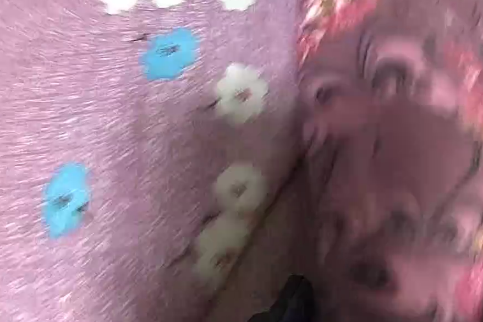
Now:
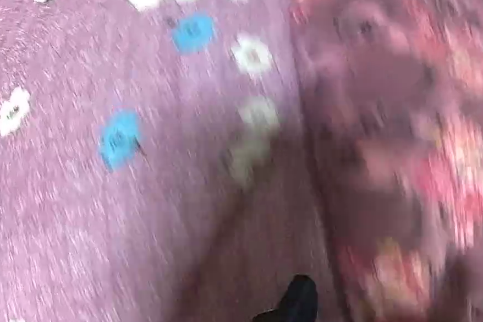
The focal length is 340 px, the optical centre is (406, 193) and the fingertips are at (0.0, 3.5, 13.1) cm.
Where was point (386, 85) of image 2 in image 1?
[421, 161]
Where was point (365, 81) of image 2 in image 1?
[393, 152]
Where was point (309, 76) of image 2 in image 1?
[314, 135]
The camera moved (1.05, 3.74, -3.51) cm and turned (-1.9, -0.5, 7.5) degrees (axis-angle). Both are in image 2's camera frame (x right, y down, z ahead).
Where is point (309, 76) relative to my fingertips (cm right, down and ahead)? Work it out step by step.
Same point in image 1: (314, 135)
Lens distortion: too large to triangulate
Depth by eye ≈ 15.9 cm
Right of the camera ≈ -4.9 cm
Down from the camera ≈ -5.9 cm
Offset = (right, down, depth) - fingertips = (-4.9, -5.9, 15.9) - (0.0, 3.5, 13.1) = (-4.9, -9.4, 2.8) cm
Between the fingers? no
